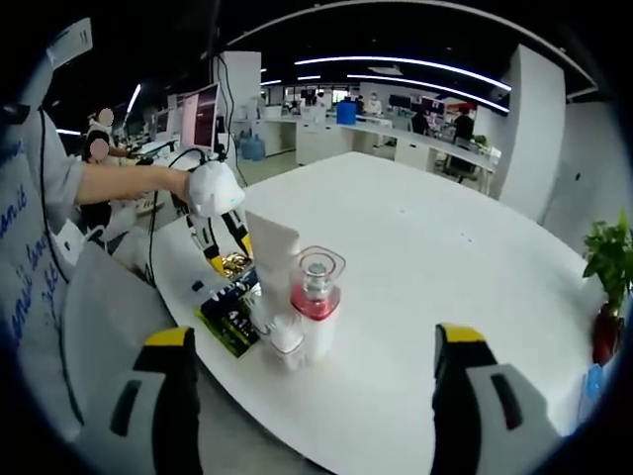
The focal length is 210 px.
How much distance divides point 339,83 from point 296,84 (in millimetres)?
1207

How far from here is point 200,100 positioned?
52.3cm

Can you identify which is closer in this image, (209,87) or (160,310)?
(160,310)

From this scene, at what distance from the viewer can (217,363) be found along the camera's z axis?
218 millimetres

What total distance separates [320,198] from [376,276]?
329 mm

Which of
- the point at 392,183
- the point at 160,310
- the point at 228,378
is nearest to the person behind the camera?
the point at 228,378

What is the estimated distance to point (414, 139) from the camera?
2113mm

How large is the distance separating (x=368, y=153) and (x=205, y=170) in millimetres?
3246

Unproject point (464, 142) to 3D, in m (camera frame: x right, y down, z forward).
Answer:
(2.347, -1.481, 2.394)

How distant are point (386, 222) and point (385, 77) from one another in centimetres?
582.1

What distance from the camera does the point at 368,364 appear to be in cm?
22.9

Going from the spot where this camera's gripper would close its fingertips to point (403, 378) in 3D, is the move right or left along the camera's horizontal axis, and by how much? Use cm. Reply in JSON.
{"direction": "right", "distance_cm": 10.3}

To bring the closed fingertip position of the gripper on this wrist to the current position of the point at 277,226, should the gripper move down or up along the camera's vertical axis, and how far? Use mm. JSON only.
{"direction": "up", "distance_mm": 63}

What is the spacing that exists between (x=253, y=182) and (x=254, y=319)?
256.1 cm

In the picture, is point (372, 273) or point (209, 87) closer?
point (372, 273)

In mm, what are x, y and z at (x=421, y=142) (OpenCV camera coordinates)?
(1195, -1044, 1941)

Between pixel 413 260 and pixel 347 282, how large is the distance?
0.520 feet

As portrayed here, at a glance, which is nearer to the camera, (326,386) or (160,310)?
(326,386)

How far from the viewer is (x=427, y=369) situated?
0.692 ft

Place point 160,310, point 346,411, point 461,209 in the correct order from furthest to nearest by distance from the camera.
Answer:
point 461,209 > point 160,310 > point 346,411

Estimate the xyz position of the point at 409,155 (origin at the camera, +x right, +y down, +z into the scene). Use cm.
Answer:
(106.0, -89.8, 203.0)

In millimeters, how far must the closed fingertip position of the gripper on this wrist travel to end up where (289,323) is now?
52

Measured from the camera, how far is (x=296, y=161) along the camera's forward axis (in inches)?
129.39

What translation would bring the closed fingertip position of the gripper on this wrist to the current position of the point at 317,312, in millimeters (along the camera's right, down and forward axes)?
(-9, 8, 36)

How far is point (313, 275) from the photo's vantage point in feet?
0.51

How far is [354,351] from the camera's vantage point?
24.6cm

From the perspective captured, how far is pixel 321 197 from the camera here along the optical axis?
0.62 metres
